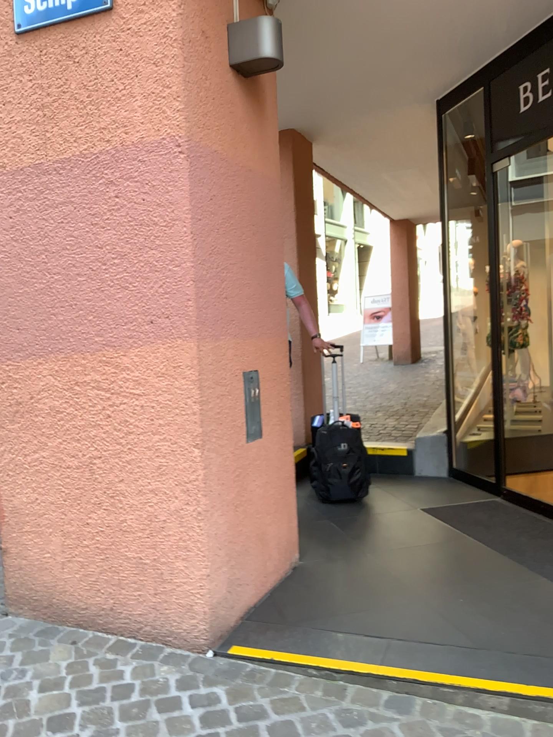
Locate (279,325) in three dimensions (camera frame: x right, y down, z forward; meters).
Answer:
(0.01, -0.20, 3.01)

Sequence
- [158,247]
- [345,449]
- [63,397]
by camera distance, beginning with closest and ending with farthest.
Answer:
[158,247] < [63,397] < [345,449]

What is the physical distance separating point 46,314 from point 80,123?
0.74 meters

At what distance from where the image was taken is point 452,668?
2.07 metres

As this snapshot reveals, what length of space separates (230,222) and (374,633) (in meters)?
1.70

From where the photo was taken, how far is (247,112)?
2.73 meters

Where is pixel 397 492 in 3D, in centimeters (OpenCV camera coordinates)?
(86, 90, 442)

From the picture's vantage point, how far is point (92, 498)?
2441mm

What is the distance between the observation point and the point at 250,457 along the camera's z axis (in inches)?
105

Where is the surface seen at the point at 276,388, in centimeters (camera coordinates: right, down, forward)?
(-1, 11, 294)

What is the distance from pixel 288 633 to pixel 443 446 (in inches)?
105

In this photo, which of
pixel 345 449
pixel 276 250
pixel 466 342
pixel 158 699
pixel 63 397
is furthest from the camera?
pixel 466 342

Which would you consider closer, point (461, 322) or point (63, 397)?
point (63, 397)

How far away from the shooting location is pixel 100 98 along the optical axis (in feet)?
7.59

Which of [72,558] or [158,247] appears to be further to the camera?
[72,558]

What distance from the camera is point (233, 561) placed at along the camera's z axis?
2.48 meters

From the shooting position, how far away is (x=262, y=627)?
7.91 ft

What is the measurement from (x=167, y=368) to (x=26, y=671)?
118 centimetres

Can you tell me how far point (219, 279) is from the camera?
2.43 metres

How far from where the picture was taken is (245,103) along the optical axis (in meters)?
2.70

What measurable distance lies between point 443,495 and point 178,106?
3105mm

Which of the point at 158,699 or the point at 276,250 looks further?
the point at 276,250

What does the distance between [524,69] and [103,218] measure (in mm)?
2715
